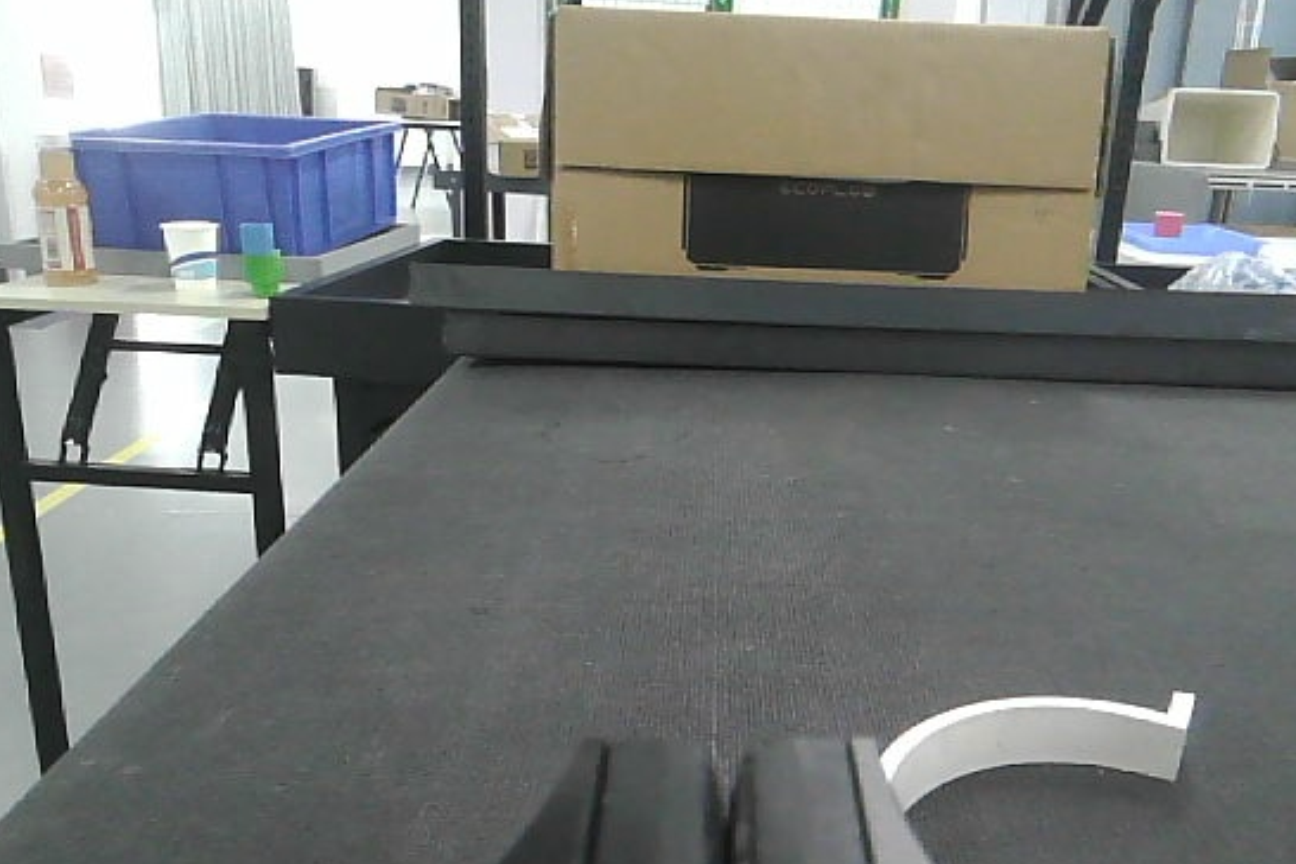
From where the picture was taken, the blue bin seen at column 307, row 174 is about 1594 millimetres away.
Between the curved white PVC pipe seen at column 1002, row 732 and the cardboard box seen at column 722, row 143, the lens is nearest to the curved white PVC pipe.
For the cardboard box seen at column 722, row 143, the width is 215 millimetres.
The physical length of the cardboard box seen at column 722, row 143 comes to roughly 468 millimetres.
